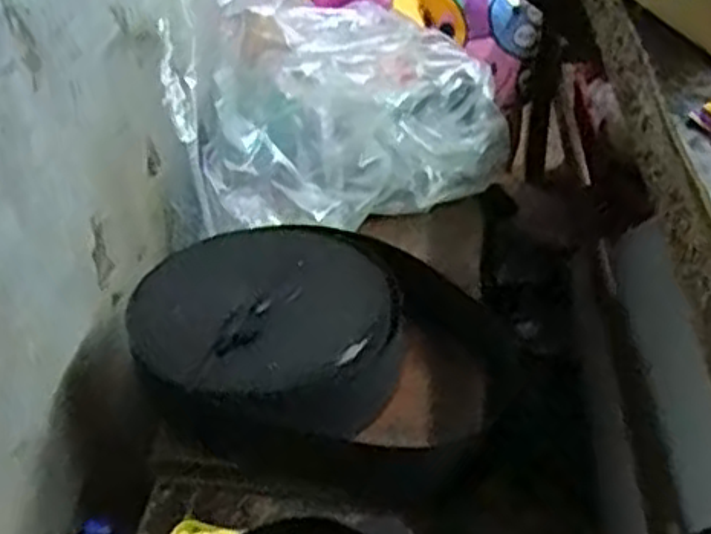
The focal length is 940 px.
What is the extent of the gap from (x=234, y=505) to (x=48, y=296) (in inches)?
8.97

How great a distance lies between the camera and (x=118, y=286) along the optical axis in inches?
34.87

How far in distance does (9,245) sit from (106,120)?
7.59 inches

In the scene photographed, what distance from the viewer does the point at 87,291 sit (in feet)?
2.732

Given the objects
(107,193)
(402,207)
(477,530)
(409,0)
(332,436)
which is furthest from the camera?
(477,530)

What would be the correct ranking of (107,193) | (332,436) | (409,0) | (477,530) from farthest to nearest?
(477,530), (409,0), (107,193), (332,436)

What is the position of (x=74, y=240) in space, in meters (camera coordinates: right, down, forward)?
(-0.235, -0.022, 0.789)

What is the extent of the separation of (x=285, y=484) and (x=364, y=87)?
17.34 inches

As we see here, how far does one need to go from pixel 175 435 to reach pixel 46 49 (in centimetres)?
32.0

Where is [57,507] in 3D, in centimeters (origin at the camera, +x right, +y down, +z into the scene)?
(-24.7, 19.9, 78.6)

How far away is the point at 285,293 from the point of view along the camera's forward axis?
76.3cm

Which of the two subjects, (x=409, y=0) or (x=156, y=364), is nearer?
(x=156, y=364)

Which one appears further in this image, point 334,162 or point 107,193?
point 334,162

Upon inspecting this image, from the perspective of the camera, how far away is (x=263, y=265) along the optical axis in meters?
0.793

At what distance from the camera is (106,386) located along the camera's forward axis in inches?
34.20

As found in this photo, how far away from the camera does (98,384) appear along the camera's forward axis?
2.806 ft

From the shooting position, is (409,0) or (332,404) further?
(409,0)

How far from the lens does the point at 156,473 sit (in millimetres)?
708

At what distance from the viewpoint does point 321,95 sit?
960 millimetres

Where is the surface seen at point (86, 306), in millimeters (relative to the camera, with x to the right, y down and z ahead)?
(-237, 35, 830)

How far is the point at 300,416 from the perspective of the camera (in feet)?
2.258

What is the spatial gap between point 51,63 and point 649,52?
476mm

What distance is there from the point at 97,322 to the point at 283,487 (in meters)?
0.263
